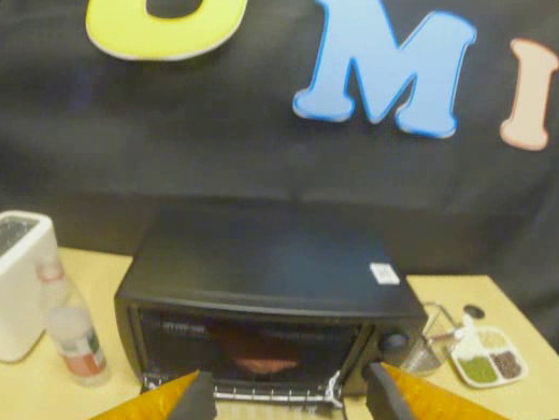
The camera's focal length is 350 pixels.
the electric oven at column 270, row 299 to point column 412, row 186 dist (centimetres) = 48.9
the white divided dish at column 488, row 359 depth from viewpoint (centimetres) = 49.4
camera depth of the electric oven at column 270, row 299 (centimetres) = 35.3
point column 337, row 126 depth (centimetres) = 63.8
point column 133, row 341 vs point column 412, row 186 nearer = point column 133, row 341
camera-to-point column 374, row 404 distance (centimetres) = 12.2
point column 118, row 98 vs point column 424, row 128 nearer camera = point column 118, row 98
